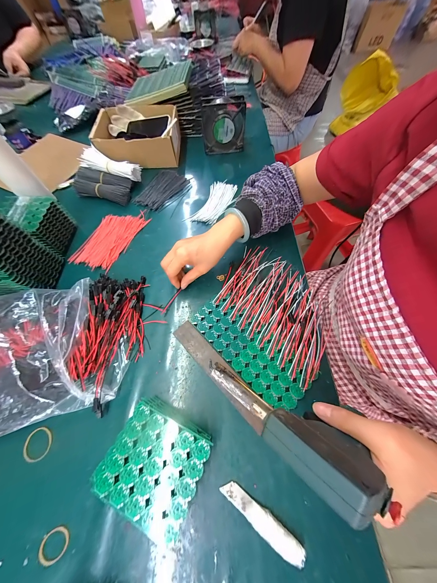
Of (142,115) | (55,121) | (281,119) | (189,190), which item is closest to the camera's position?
(189,190)

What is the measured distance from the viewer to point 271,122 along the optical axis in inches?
35.28

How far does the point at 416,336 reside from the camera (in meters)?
0.18

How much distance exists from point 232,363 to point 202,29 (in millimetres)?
1904

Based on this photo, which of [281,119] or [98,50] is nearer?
[281,119]

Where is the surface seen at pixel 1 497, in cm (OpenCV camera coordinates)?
(-28.9, 27.5, 25.1)

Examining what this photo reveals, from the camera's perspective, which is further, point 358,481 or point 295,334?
point 295,334

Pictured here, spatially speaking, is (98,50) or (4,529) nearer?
(4,529)

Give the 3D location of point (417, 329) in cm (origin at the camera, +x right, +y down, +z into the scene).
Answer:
(18.7, 3.6, 17.7)

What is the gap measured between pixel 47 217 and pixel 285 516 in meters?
0.64

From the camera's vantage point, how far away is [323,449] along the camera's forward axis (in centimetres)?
15.1

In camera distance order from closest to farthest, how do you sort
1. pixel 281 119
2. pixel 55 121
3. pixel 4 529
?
pixel 4 529, pixel 55 121, pixel 281 119

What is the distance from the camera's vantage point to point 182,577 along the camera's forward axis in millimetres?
213

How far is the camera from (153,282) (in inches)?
15.70

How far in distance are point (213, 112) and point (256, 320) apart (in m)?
0.57

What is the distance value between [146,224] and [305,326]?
0.43 m

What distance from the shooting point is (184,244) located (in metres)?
0.33

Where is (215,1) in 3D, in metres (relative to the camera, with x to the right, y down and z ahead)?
(-0.025, -2.342, 1.520)

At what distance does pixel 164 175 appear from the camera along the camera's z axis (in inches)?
21.75

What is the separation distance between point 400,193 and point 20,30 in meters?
2.23

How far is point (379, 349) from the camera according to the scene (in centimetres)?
21.5

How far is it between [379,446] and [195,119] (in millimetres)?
838

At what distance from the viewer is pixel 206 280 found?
39.6 cm
